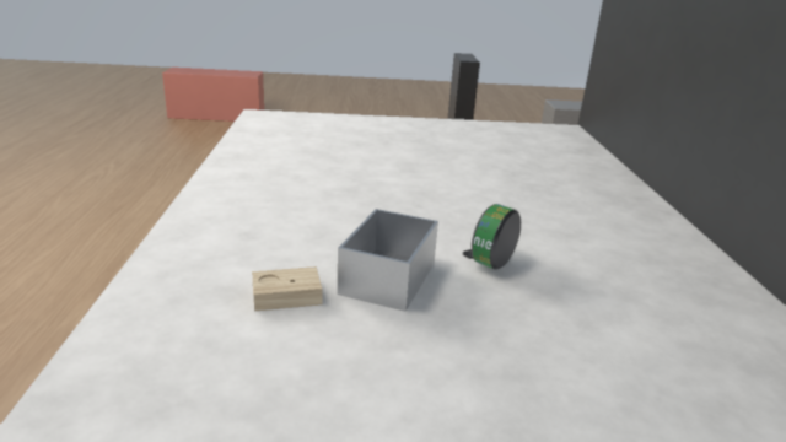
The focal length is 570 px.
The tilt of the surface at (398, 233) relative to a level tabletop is 90°.
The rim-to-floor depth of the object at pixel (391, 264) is 6.1 centimetres.
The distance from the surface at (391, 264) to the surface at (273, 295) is 13.9 centimetres.
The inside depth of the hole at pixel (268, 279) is 0.3 centimetres.
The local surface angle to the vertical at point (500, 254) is 0°.
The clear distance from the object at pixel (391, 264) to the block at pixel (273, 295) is 2.1 centimetres.
